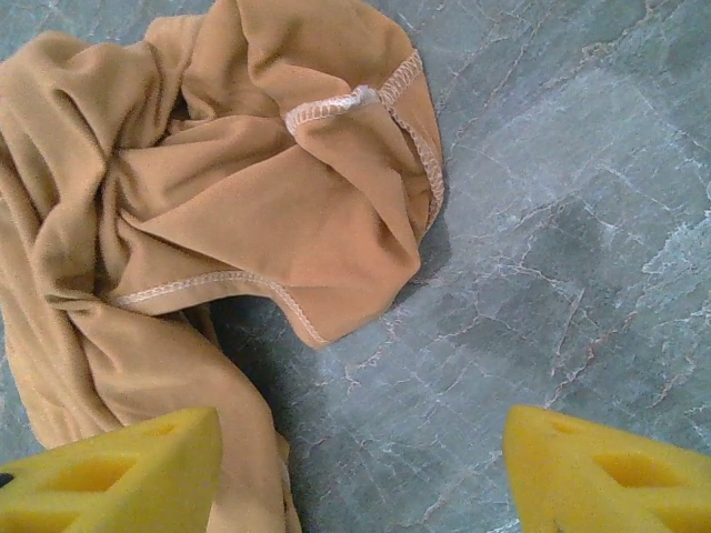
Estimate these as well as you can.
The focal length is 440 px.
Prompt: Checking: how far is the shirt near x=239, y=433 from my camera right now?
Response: 18.4 cm.

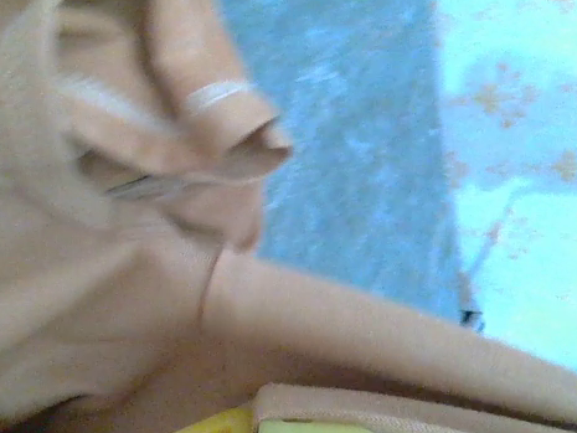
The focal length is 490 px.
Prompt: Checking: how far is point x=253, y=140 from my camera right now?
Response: 15.3 cm.

